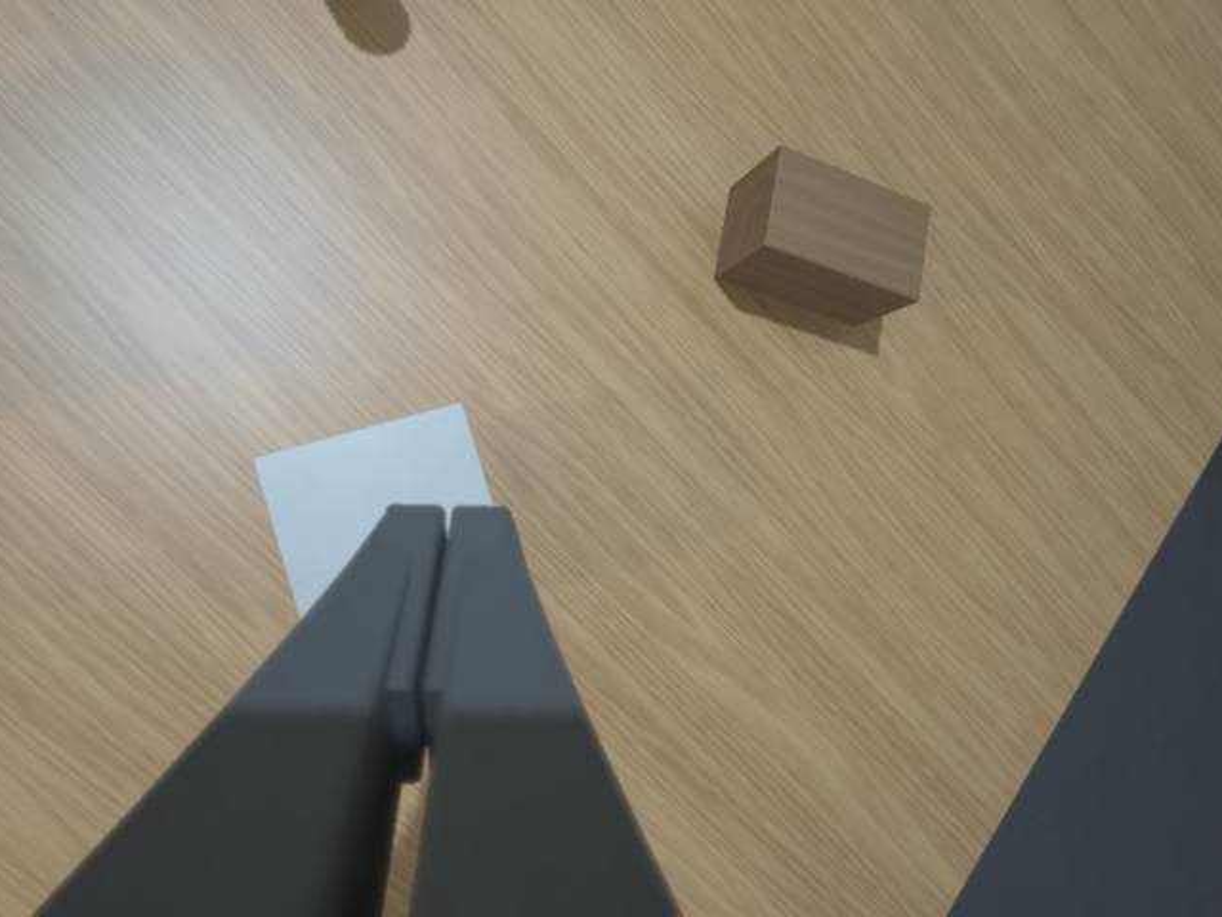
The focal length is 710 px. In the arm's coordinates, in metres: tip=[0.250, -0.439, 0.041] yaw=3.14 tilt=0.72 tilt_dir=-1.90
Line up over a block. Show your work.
Block: at (358, 486)
Going straight down, the gripper lands at: (383, 542)
Gap right in the image ≈ -0.008 m
Gap up in the image ≈ 0.015 m
Image right, in the arm's axes = (cos(yaw), sin(yaw)) = (cos(3.14), sin(3.14)) = (-1.000, 0.002)
Image up, in the arm's axes = (-sin(yaw), cos(yaw)) = (-0.002, -1.000)
Move = gap right × image right + gap up × image up = -0.008 × (-1.000, 0.002) + 0.015 × (-0.002, -1.000) = (0.008, -0.015) m
Target = tip + move = (0.250, -0.439) + (0.008, -0.015) = (0.258, -0.454) m
Distance to move = √(0.008² + (-0.015)²) = 0.017 m
Lined up before the move (within 0.02 m)? 0.017 < 0.02, so yes
